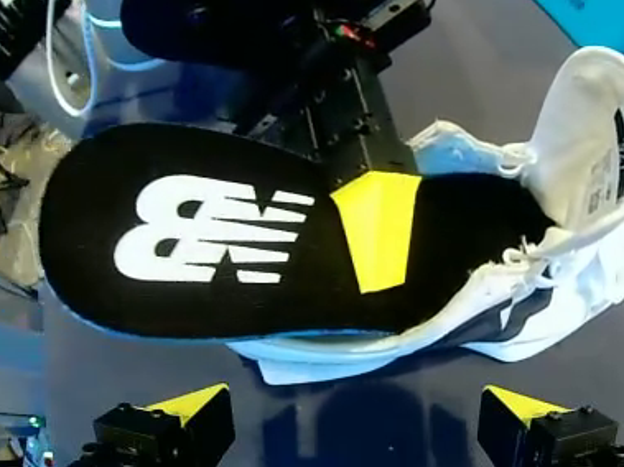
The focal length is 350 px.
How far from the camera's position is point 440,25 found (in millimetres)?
336

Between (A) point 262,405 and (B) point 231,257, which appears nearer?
(B) point 231,257

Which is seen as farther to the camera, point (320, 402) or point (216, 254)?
point (320, 402)

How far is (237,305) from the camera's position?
0.088m

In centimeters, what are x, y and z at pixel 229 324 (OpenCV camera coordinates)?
(-2.2, 2.3, 8.6)

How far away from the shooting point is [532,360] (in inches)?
7.19

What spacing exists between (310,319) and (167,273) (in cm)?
4.3

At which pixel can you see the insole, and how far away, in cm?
(203, 232), 8.8 cm

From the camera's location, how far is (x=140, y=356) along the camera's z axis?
0.229 metres

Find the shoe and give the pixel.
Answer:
(532, 291)

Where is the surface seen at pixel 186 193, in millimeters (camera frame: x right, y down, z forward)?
(-33, -11, 88)

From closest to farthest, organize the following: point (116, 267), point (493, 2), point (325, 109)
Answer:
point (116, 267)
point (325, 109)
point (493, 2)

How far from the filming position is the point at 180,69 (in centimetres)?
36.7

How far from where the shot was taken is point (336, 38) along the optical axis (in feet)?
0.363

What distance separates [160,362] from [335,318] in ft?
0.604

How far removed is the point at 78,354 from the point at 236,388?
0.159 metres

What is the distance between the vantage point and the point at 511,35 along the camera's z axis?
0.320 metres

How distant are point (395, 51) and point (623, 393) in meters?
0.376

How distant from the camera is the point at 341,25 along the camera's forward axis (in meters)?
0.111
